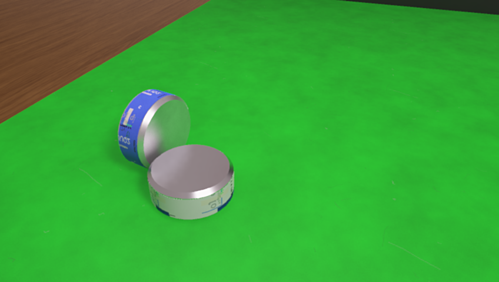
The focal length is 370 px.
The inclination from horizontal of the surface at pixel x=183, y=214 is 90°.
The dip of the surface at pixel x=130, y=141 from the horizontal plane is 77°.
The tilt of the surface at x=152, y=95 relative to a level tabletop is 1°.
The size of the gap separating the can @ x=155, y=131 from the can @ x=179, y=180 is 6 millimetres.
